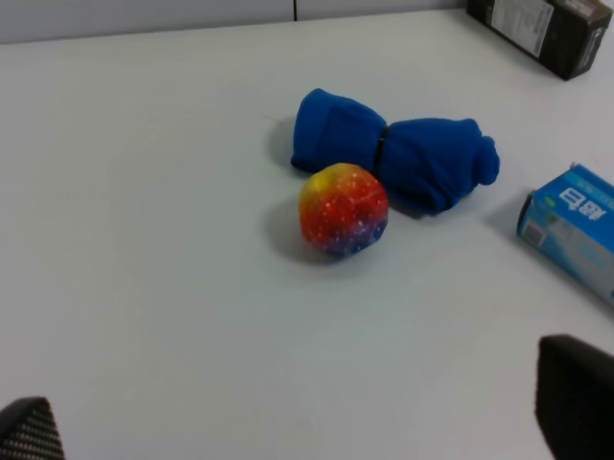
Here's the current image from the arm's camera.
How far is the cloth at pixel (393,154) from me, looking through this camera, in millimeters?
~439 millimeters.
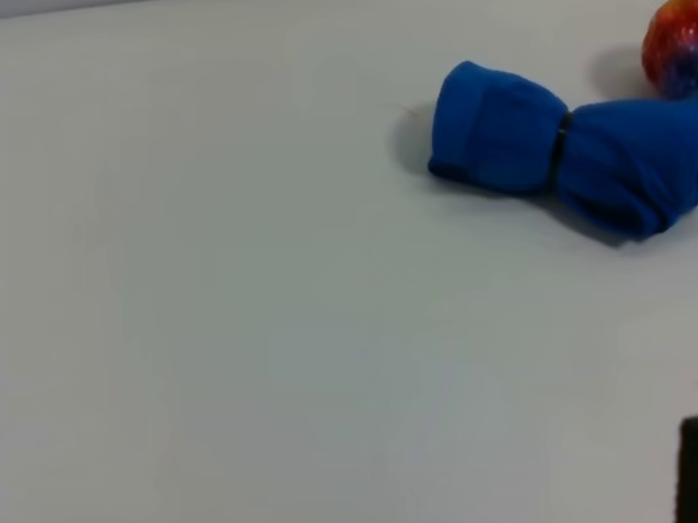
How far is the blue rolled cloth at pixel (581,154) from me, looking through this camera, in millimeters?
~429 millimeters.
